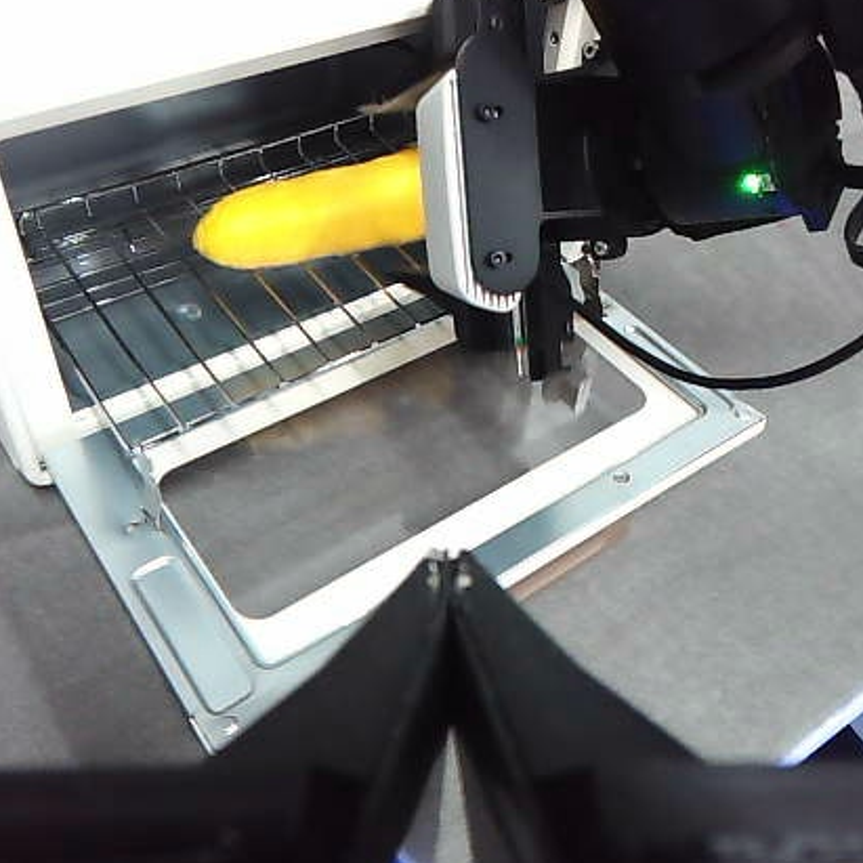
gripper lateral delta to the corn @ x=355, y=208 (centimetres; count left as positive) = 3.3
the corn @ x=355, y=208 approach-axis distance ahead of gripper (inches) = 9.1
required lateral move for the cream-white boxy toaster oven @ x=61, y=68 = left
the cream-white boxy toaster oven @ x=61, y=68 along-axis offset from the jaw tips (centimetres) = 22.7
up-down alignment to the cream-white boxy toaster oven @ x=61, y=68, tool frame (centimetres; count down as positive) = -6.0
